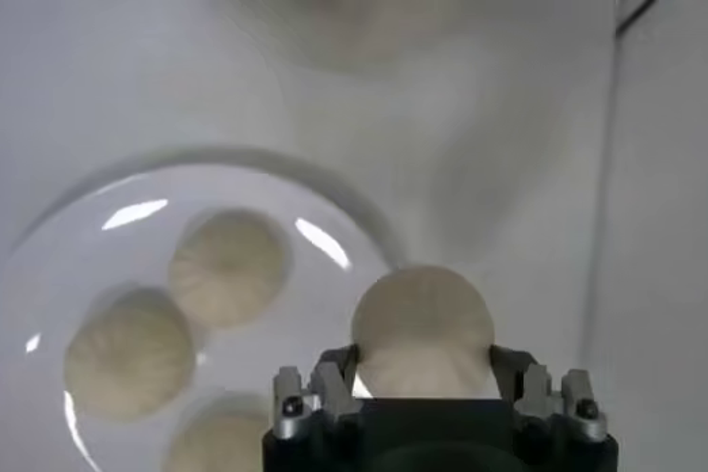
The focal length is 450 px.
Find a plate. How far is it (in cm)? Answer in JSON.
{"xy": [44, 453], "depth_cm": 34.7}
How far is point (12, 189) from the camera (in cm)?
35.1
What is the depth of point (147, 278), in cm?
37.1
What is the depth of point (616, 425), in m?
0.359
